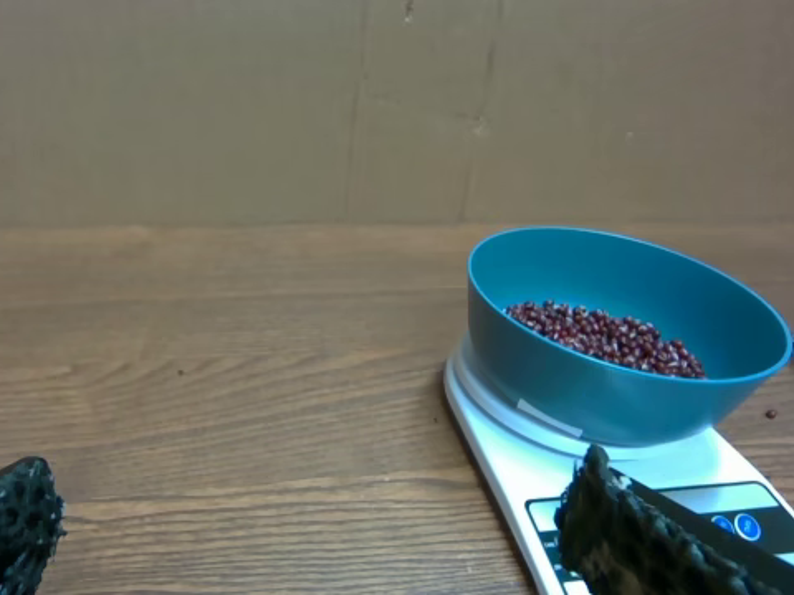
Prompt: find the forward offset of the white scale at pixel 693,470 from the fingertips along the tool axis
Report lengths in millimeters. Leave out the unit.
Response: 157

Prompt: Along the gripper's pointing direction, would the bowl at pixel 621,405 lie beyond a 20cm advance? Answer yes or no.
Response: no

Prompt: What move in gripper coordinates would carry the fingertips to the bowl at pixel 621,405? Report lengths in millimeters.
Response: 143 right, then 87 down, then 137 forward

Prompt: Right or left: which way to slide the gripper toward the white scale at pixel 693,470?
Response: right

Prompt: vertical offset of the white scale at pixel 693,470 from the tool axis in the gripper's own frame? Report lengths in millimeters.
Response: 147 down

